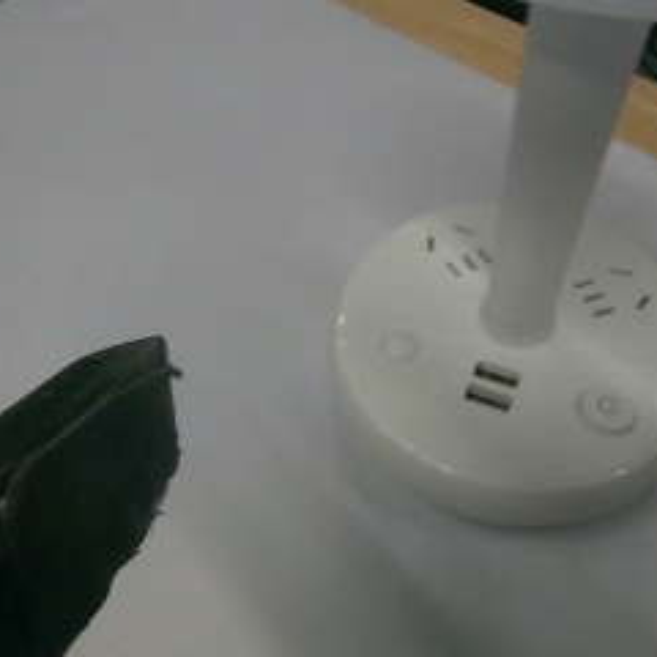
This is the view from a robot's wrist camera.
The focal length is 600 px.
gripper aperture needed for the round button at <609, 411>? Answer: 1.5 cm
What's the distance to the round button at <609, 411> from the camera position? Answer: 16.5 cm
